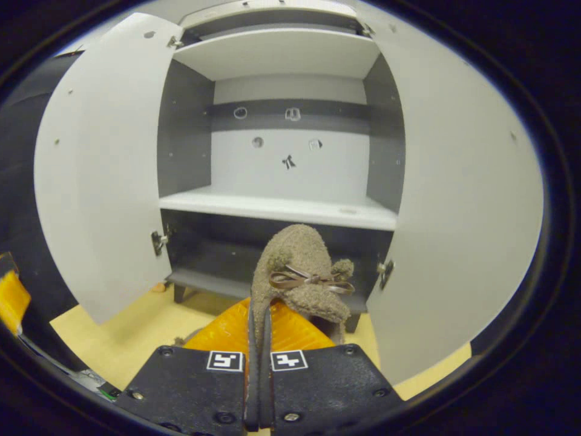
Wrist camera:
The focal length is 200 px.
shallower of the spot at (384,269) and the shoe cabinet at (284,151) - the spot at (384,269)
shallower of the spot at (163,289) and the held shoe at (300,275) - the held shoe at (300,275)
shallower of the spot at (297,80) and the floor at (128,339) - the floor at (128,339)
